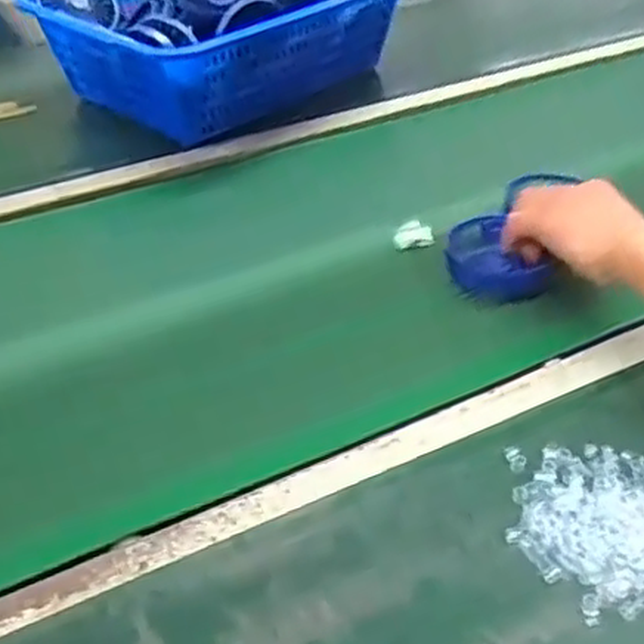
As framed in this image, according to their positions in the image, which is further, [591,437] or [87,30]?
[87,30]

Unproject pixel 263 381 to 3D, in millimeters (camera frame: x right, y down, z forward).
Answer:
(-58, 60, 846)

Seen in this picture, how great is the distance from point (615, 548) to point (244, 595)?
8.20 inches

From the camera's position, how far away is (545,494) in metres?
0.503

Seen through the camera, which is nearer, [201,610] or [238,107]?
[201,610]

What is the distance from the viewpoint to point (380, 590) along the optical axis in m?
0.458

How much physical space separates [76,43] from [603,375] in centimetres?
59.5

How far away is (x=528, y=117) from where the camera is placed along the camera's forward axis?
119.7 cm

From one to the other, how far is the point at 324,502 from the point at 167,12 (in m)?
0.536

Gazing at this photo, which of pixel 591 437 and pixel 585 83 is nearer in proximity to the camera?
pixel 591 437

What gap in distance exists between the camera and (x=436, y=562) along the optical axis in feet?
1.541

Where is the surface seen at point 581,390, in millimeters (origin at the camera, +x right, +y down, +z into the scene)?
(177, 47, 572)

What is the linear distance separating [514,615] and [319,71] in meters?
0.657

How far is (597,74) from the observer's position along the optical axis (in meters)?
1.143

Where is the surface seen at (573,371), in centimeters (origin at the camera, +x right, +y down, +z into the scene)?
(17.8, 3.5, 59.1)

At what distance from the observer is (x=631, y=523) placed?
0.479 meters

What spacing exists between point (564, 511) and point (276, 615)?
0.178 meters

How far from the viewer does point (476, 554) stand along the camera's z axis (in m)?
0.473

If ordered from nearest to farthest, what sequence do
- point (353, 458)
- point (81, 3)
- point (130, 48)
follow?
point (353, 458)
point (130, 48)
point (81, 3)

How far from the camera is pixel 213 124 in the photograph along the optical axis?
2.766 ft

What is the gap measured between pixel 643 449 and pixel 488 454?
4.05 inches

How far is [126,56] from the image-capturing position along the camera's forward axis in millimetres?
804

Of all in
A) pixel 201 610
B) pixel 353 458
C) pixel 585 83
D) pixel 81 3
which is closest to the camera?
pixel 201 610
